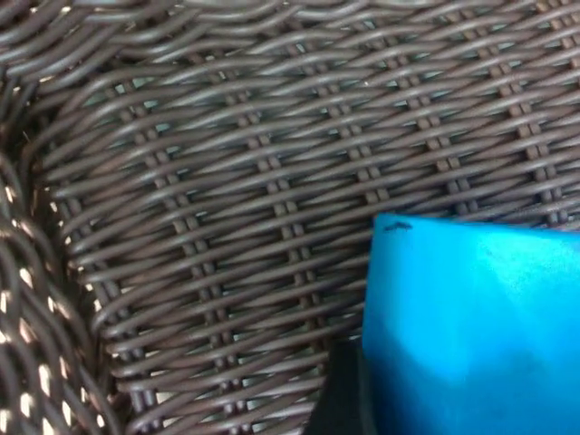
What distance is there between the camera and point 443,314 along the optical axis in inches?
3.49

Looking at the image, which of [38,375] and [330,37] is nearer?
[38,375]

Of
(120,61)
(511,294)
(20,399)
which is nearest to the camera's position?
(511,294)

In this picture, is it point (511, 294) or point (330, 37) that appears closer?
point (511, 294)

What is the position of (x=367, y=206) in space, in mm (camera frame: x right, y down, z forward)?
(18, -5, 134)

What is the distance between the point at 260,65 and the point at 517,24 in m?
0.07

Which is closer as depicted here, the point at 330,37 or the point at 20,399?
the point at 20,399

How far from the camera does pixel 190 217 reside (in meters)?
0.13

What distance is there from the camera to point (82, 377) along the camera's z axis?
12.1 centimetres

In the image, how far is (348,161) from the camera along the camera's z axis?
134 millimetres

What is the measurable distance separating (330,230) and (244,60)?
0.147ft

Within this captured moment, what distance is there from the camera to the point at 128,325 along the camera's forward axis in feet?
0.41

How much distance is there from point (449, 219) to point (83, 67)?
9.2cm

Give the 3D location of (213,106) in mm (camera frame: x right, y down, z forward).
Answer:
(-19, -28, 130)

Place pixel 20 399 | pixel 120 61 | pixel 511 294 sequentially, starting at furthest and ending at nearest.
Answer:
1. pixel 120 61
2. pixel 20 399
3. pixel 511 294

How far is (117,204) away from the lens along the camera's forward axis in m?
0.13

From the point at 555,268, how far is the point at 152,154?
0.09m

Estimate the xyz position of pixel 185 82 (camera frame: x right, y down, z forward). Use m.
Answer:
(-0.025, -0.034, 0.129)

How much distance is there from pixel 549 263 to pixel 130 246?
0.09 metres

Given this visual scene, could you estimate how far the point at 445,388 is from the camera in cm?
8.6

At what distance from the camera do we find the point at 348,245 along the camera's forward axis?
0.440 feet

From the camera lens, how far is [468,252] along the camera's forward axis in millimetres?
85

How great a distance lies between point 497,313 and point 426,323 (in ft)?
0.04
